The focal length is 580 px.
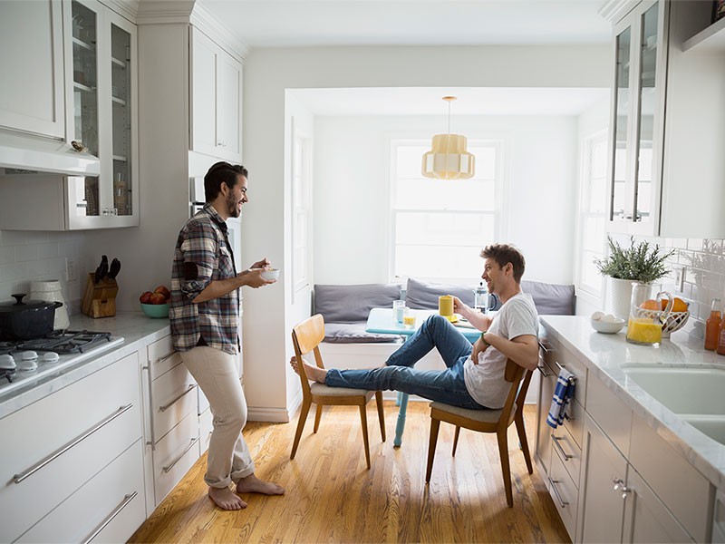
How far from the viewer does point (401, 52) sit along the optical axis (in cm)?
367

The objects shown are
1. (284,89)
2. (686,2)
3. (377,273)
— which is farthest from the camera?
(377,273)

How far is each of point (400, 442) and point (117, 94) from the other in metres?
2.54

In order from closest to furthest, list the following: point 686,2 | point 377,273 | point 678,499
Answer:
point 678,499, point 686,2, point 377,273

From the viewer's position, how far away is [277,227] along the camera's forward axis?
151 inches

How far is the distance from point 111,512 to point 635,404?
197 cm

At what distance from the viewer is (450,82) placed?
3.67 m

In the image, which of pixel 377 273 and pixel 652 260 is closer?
pixel 652 260

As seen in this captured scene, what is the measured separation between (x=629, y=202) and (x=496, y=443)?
5.65 ft

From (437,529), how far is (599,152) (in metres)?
3.28

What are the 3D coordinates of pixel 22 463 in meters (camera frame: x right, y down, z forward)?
(-1.04, 0.58, 1.76)

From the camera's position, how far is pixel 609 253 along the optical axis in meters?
4.14

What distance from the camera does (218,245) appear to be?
2.65 metres

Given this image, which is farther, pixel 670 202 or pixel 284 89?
pixel 284 89

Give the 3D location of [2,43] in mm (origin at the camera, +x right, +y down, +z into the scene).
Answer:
(-1318, -837, 2113)

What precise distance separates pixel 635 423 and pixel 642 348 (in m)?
0.72

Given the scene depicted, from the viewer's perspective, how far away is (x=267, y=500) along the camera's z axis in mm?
2891

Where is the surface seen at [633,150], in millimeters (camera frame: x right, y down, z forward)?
(1243, -556, 2654)

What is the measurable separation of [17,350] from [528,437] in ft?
9.68

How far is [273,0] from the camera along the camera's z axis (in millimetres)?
2949

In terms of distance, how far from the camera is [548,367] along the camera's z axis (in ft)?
9.48

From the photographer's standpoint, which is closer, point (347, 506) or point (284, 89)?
point (347, 506)

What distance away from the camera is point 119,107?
3010mm
